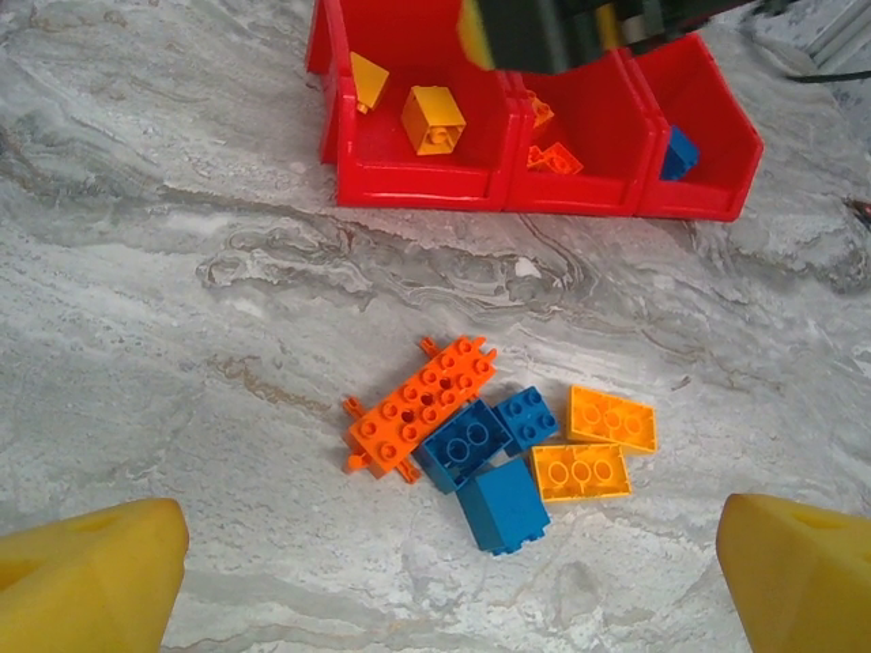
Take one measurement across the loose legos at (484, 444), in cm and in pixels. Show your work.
True size ≈ 14.9 cm
Edges: (380, 401), (612, 497)
Size in pixels = √((612 - 380)² + (497 - 401)²) = 251 px
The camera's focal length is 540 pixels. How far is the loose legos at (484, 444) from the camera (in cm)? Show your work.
Depth = focal length × true size / size in pixels = 540 × 14.9 / 251 = 32.1 cm
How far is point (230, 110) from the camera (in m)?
0.370
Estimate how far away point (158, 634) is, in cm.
8.5
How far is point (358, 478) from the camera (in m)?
0.293
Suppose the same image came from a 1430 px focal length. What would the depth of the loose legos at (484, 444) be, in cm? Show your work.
Depth = focal length × true size / size in pixels = 1430 × 14.9 / 251 = 84.9 cm
